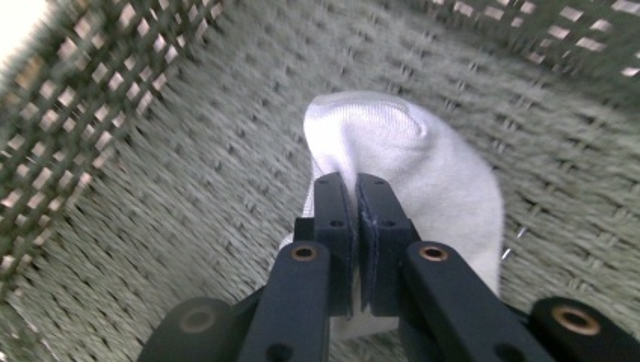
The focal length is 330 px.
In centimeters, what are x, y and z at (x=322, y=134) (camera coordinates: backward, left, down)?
(-13.3, -0.1, -1.8)

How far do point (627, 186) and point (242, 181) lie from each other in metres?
0.160

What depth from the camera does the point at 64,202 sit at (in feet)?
0.559

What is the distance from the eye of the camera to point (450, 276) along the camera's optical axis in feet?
0.208

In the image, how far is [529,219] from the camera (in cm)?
13.1

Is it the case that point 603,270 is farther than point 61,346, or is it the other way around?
point 61,346

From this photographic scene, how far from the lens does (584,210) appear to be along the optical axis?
12.8cm

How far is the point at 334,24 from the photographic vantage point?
0.548ft

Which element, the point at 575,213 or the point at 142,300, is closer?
the point at 575,213

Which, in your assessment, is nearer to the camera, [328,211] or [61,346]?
[328,211]

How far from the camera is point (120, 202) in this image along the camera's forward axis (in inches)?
6.77

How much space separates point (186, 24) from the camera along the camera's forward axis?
16.9 centimetres

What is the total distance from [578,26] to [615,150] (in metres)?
0.050

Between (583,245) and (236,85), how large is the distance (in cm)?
17.0

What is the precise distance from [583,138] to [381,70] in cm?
8.9

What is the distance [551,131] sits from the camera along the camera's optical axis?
0.135 metres

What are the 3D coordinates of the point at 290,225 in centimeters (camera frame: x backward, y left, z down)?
(-15.1, 1.3, 2.1)

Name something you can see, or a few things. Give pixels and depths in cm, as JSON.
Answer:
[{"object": "woven green basket", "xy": [187, 187], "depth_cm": 16.6}, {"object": "white sock", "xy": [423, 168], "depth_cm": 12.0}]
